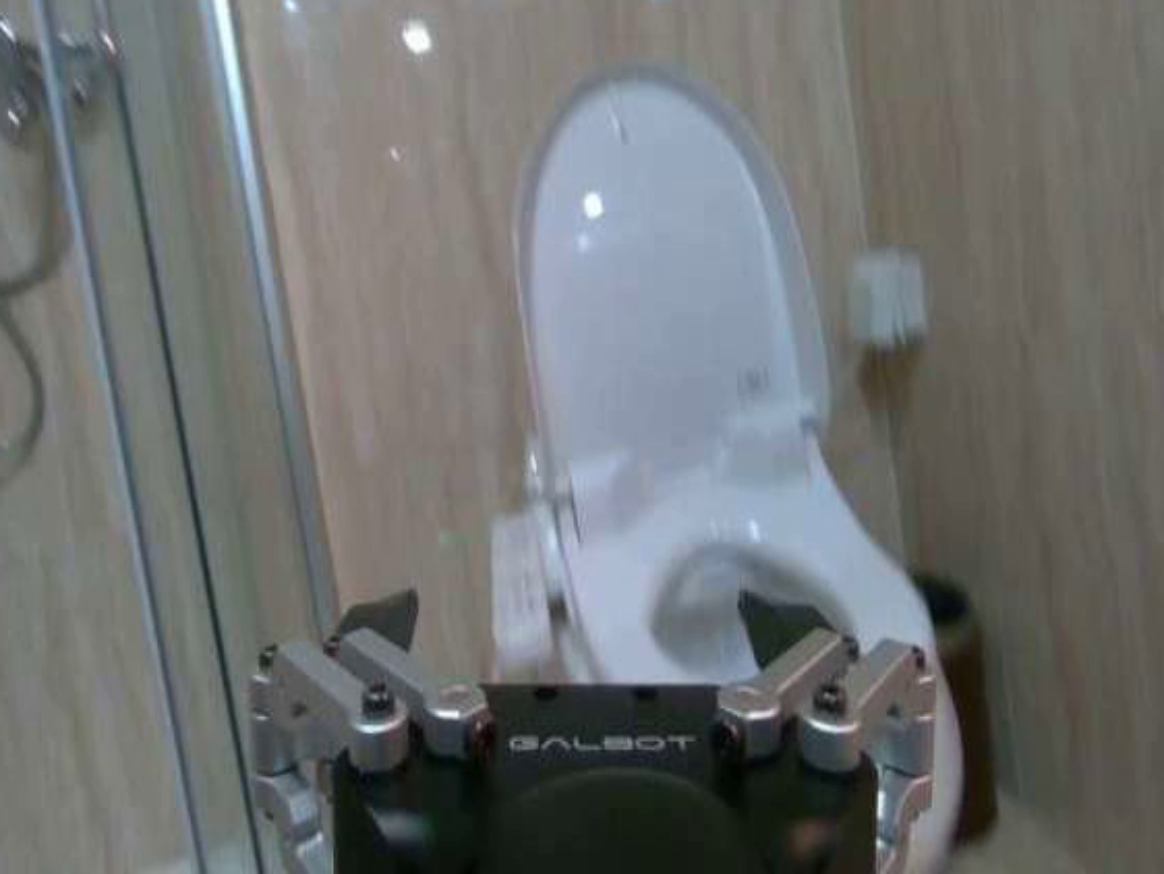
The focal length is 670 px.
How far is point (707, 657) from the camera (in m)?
0.88
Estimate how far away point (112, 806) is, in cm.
114.5
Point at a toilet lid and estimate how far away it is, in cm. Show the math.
Location: (670, 313)
Endpoints: (521, 288), (800, 245)
Span in pixels = sqrt((800 - 521)^2 + (288 - 245)^2) = 282 px
Real span: about 38.4 cm
Depth = focal length * real span / span in pixels = 670 * 38.4 / 282 = 91.2 cm
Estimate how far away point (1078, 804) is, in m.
0.93
